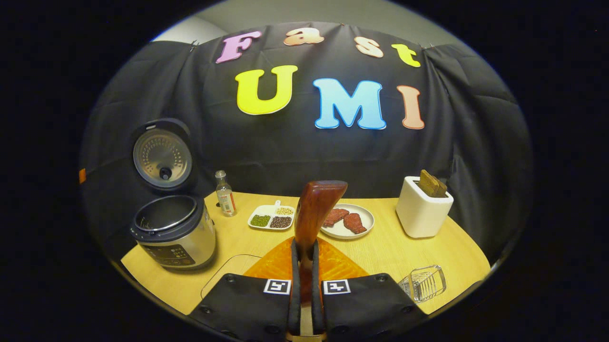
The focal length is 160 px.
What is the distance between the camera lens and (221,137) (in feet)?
2.384

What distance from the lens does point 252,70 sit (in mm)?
637

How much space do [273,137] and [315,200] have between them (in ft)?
2.331

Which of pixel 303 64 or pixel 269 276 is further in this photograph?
pixel 303 64

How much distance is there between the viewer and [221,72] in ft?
2.045

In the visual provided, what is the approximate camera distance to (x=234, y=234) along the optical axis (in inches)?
17.58

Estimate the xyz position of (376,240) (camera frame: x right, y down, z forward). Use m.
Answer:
(0.222, 0.235, 0.400)

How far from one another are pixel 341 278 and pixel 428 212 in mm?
418

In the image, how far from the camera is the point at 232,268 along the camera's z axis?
29.5 cm

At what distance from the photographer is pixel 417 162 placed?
0.778 meters

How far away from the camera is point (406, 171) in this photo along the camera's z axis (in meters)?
0.797

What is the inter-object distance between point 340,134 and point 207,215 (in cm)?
70.9

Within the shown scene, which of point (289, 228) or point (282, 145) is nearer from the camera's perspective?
point (289, 228)

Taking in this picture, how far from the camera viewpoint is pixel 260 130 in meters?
0.733

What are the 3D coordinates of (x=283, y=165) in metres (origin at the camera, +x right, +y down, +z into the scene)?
(-0.113, -0.052, 0.792)

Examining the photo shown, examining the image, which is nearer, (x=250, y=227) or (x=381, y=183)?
(x=250, y=227)

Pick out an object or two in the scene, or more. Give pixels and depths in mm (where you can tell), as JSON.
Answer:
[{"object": "clear tray", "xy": [228, 268]}, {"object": "wooden spoon", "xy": [314, 209], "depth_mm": 100}, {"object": "white toaster", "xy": [422, 213], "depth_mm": 336}]

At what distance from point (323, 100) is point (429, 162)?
0.797 meters
